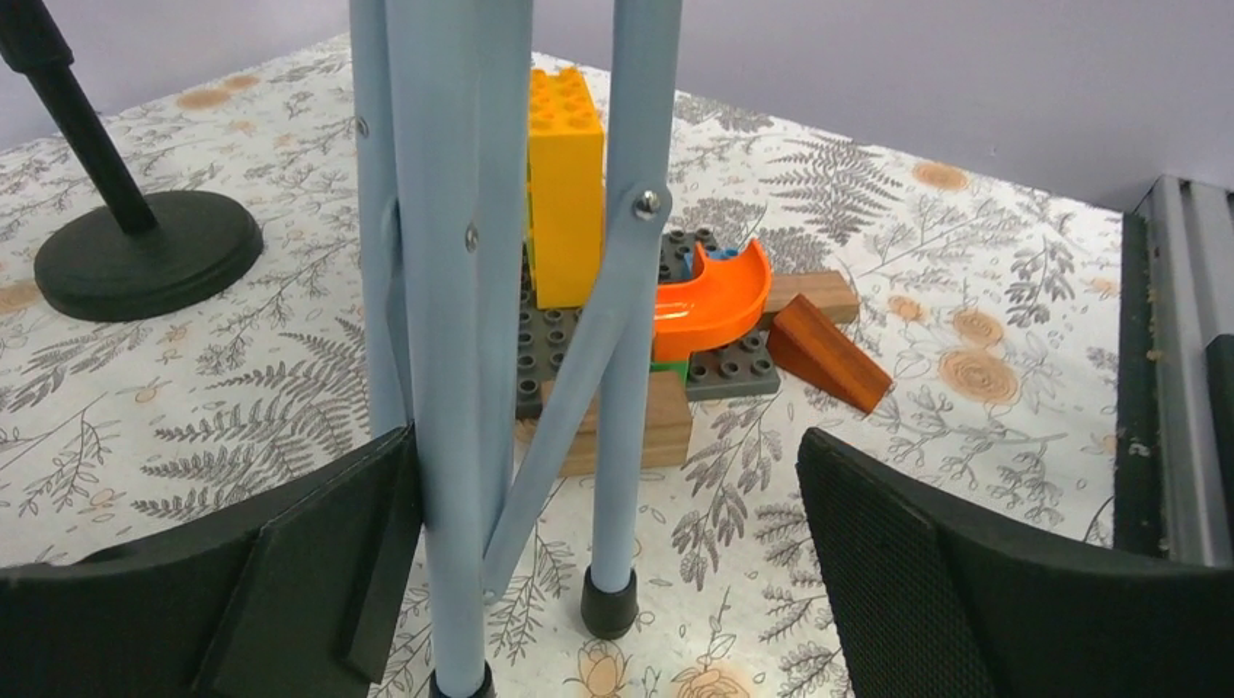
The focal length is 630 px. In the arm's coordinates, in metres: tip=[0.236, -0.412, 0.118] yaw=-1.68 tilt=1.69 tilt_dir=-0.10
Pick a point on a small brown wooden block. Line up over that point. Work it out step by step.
Small brown wooden block: pixel (811, 349)
Spot straight below the gripper: (605, 520)
Offset right in the image ≈ 0.099 m
Offset up in the image ≈ 0.129 m
Image right, in the arm's axes = (cos(yaw), sin(yaw)) = (cos(-1.68), sin(-1.68)) = (-0.109, -0.994)
Image up, in the arm's axes = (-sin(yaw), cos(yaw)) = (0.994, -0.109)
Move = offset right * image right + offset up * image up = 0.099 * (-0.109, -0.994) + 0.129 * (0.994, -0.109) = (0.117, -0.112) m
Goal = tip + move = (0.236, -0.412) + (0.117, -0.112) = (0.353, -0.524) m
Length of the move = sqrt(0.117^2 + (-0.112)^2) = 0.162 m
Lined up before moving (within 0.02 m)? 0.162 >= 0.02, so no
